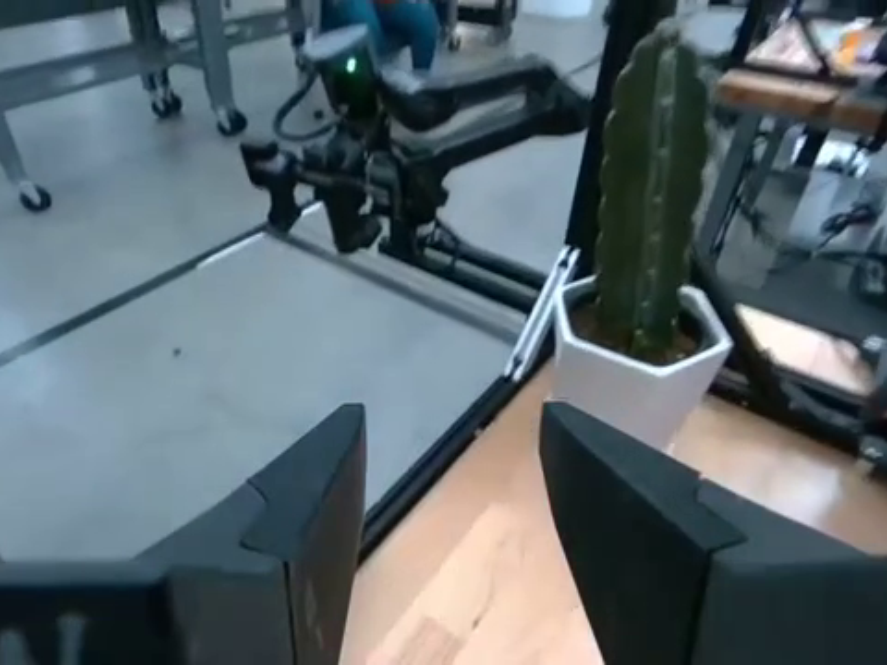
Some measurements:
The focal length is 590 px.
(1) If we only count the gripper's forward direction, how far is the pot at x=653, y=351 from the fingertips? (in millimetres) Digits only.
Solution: 341
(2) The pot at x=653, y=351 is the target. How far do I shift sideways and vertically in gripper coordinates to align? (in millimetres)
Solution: right 184 and down 124
